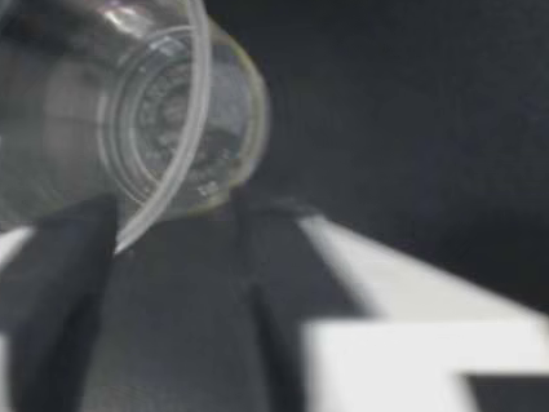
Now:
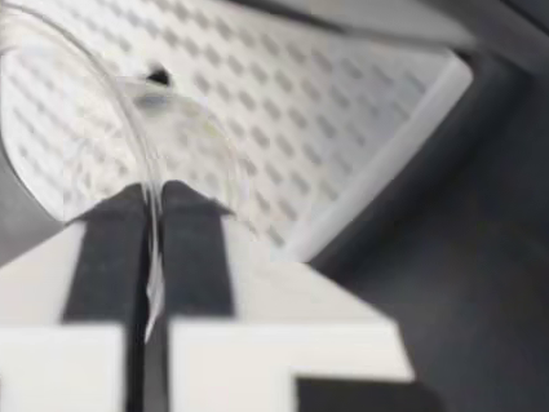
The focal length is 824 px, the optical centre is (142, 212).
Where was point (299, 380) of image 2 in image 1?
on the gripper
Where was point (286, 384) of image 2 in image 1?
on the gripper
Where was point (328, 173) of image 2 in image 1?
out of view
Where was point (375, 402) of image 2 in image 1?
on the gripper
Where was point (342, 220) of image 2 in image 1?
out of view
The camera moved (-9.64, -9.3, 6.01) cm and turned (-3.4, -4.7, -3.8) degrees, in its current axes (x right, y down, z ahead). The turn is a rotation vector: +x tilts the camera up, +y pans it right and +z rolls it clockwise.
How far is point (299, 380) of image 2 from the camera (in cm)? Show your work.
Same point in image 1: it moves with the camera, so can't triangulate
Estimated depth ≈ 6.4 cm
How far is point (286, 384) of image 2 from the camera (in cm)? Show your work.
Same point in image 1: it moves with the camera, so can't triangulate
Estimated depth ≈ 6.3 cm
